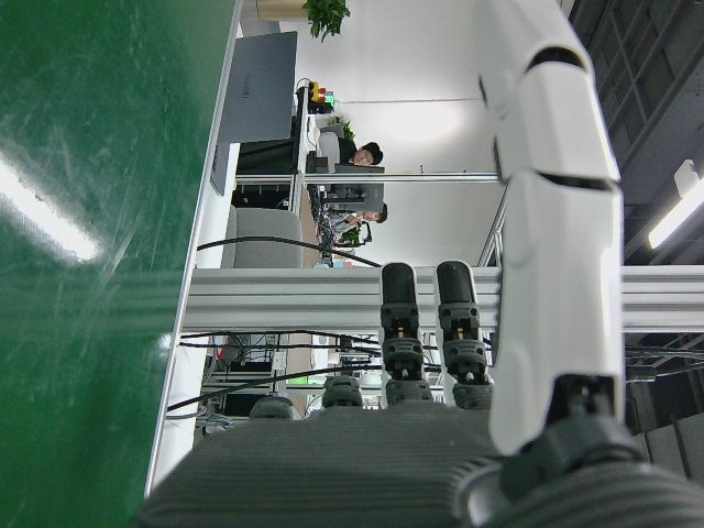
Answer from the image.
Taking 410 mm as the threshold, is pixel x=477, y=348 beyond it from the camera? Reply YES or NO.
NO.
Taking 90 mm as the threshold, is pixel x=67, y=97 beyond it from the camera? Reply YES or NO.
YES.
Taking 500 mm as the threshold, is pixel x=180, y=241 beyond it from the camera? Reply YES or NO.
NO.
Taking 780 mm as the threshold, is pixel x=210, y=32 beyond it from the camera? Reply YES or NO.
NO.
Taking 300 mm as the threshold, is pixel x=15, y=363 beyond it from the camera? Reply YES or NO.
NO.
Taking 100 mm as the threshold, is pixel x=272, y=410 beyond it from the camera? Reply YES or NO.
YES.
